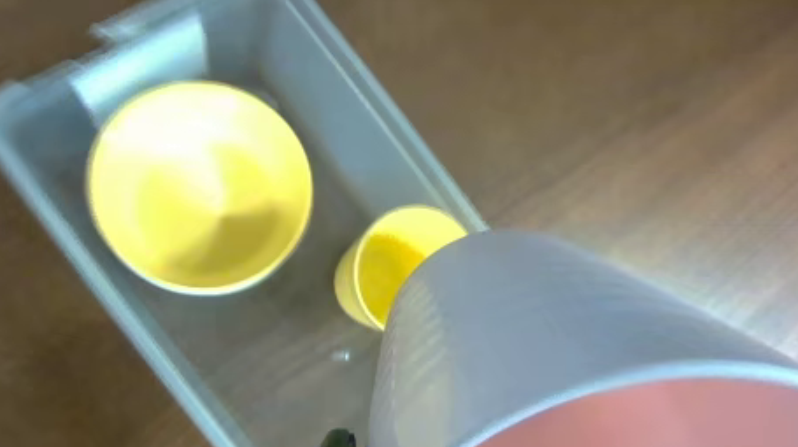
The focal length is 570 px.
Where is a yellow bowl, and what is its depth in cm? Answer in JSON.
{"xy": [200, 170], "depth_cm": 35.9}
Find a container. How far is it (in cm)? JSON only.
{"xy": [258, 354], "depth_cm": 38.0}
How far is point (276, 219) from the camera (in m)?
0.36
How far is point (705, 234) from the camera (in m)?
0.49
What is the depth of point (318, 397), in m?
0.39
